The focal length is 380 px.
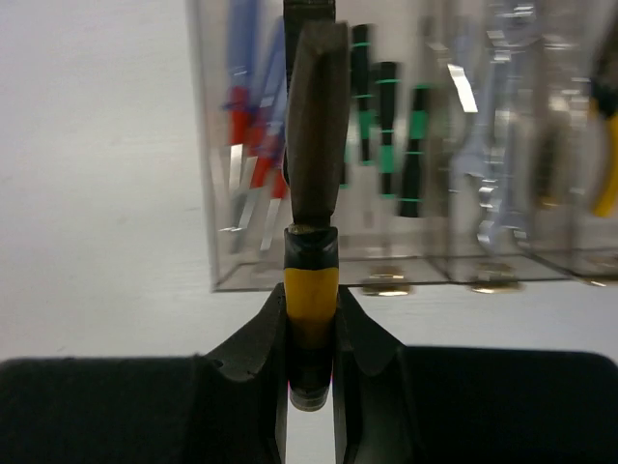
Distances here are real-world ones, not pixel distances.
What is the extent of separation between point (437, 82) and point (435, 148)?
49 mm

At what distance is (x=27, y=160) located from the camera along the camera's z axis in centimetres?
31.2

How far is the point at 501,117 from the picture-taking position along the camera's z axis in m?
0.288

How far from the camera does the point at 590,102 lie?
282 millimetres

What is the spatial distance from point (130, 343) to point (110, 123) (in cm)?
18.9

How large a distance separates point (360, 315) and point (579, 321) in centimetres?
29.6

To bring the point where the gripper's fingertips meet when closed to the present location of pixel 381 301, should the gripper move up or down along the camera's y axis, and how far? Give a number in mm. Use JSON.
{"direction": "down", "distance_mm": 32}

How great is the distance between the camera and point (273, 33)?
0.281 metres

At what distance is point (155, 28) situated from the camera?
0.955ft

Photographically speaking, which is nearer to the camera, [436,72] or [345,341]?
[345,341]

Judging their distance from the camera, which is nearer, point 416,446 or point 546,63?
point 416,446

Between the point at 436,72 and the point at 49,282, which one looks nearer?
the point at 436,72

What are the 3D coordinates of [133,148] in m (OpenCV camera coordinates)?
(-0.146, -0.070, 0.307)

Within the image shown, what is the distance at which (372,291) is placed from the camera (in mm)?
267

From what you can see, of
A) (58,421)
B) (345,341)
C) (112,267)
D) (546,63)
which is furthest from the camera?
(112,267)

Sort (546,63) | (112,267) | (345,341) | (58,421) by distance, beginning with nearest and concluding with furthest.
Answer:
1. (58,421)
2. (345,341)
3. (546,63)
4. (112,267)

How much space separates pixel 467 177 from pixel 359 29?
138 millimetres

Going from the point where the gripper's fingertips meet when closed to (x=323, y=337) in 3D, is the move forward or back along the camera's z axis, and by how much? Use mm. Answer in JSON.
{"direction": "back", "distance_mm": 40}

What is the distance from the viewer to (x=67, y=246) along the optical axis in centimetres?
32.3

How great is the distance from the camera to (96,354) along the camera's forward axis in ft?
1.109

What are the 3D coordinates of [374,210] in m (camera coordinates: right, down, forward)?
(0.048, -0.019, 0.304)

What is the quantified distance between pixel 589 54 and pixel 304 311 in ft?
1.015

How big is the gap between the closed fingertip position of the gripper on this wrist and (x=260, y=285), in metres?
0.178

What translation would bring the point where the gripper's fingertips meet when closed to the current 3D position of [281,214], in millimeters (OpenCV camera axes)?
(-24, -40, 159)

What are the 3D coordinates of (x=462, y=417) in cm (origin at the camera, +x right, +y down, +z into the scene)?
(1.2, 1.5, 3.1)

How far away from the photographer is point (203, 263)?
32.0 centimetres

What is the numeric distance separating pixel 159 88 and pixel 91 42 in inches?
2.51
